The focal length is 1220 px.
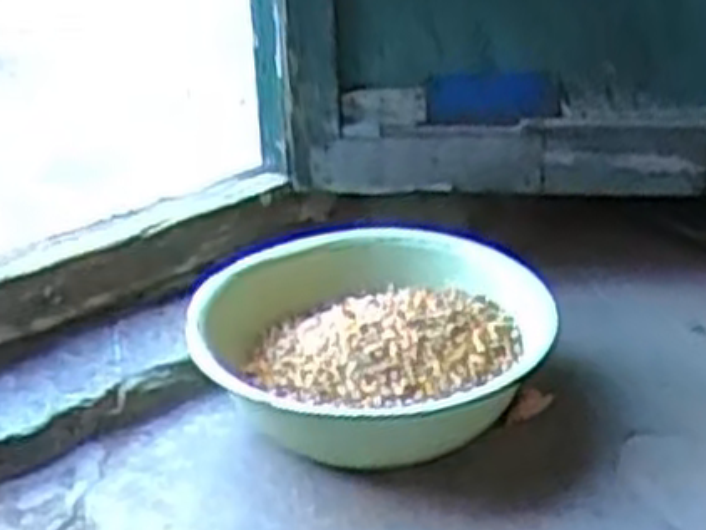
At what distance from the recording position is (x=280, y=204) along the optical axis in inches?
55.14

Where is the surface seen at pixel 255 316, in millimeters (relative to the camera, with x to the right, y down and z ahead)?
(-97, 52, 1223)

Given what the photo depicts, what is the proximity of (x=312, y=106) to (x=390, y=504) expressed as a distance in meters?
0.46

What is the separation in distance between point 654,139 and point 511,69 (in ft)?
0.57

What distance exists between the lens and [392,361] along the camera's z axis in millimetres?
1149

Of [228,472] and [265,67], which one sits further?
[265,67]

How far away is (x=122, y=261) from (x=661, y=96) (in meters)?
0.60

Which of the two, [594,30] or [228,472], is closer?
[228,472]

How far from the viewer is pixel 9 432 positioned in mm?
1132

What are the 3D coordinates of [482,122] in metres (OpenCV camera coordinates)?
(0.140, -0.154, 1.318)

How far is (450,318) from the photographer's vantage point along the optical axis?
1186 millimetres

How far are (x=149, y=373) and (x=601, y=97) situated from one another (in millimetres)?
550

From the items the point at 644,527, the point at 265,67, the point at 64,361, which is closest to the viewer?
the point at 644,527

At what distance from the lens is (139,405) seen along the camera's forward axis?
119.1 centimetres

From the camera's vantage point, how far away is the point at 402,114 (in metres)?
1.31

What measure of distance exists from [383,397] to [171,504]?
21.7 cm

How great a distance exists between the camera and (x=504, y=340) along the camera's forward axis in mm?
1188

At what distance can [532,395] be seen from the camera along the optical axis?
1.19 metres

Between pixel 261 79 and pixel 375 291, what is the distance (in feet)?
1.06

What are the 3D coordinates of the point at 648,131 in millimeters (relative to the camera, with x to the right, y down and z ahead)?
(318, -144, 1310)

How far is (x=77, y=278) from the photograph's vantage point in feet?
4.20

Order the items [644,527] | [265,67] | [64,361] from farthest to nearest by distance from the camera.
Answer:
[265,67] → [64,361] → [644,527]

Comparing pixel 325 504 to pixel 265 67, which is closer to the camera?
pixel 325 504
